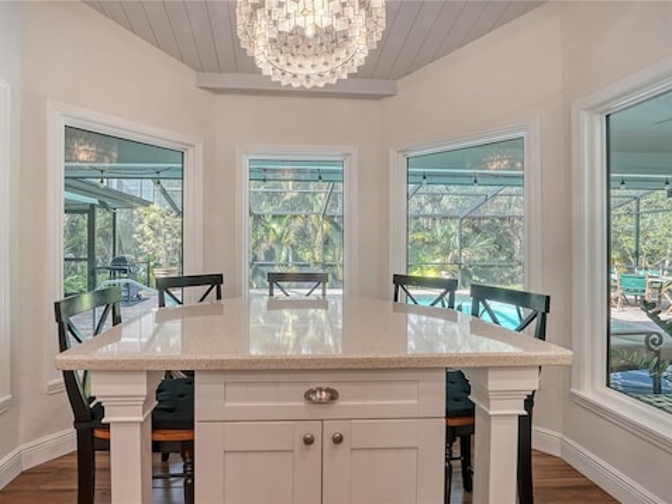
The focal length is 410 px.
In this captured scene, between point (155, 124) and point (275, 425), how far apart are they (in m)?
2.39

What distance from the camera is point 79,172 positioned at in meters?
2.42

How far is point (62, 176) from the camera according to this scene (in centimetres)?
224

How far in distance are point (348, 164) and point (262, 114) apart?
0.81 m

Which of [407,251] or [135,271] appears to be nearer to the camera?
[135,271]

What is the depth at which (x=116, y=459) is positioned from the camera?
107 cm

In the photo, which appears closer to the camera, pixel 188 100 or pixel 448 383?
pixel 448 383

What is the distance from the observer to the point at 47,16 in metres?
2.13

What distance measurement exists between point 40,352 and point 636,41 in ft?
11.2

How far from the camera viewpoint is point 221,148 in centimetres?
322

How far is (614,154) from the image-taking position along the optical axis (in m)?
2.36

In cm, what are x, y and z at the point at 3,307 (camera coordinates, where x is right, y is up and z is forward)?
(-169, -28, 189)

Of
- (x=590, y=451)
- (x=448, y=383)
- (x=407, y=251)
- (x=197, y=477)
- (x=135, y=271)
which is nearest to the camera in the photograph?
(x=197, y=477)

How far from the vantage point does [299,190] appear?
3.43 m

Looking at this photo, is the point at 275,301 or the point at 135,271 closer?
the point at 275,301

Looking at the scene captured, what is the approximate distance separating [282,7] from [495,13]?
170 centimetres

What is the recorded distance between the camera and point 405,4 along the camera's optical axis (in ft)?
8.00

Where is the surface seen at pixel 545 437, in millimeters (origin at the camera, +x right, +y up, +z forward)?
(1230, -1103, 2586)

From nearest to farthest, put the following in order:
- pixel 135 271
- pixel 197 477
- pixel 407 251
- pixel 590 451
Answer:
pixel 197 477 < pixel 590 451 < pixel 135 271 < pixel 407 251

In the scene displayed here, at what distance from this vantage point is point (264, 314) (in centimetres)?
176

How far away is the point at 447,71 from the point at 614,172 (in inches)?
51.6

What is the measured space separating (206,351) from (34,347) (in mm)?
1676

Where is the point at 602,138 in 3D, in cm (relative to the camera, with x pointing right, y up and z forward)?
(142, 61, 238)
